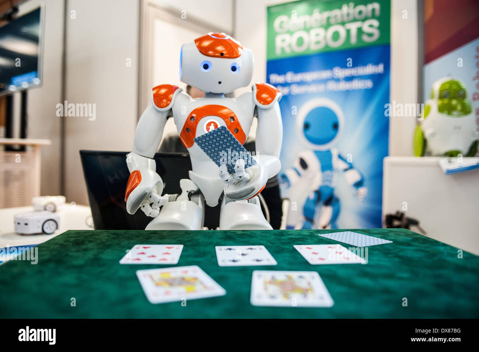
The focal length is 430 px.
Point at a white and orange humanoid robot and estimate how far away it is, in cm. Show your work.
Pixel: (198, 119)
Edges: (185, 228), (233, 38)
Size in pixels = √((233 − 185)² + (228 − 38)²) = 196 px
Physical size ≈ 37.4 cm
Distance = focal length × physical size ÷ size in pixels = 430 × 37.4 ÷ 196 = 82.1 cm
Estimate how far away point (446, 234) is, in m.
1.231
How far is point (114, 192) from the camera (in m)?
0.862
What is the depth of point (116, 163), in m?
0.857
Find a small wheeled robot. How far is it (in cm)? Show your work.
Pixel: (37, 222)
Edges: (14, 224), (59, 220)
Size in pixels = √((59 − 14)² + (224 − 220)²) = 45 px
Physical size ≈ 9.8 cm
Distance = focal length × physical size ÷ size in pixels = 430 × 9.8 ÷ 45 = 93.6 cm
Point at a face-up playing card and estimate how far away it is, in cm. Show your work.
Pixel: (177, 284)
Edges: (140, 282), (225, 291)
Size in pixels = √((225 − 140)² + (291 − 282)²) = 85 px
Physical size ≈ 9.8 cm
Distance = focal length × physical size ÷ size in pixels = 430 × 9.8 ÷ 85 = 49.6 cm
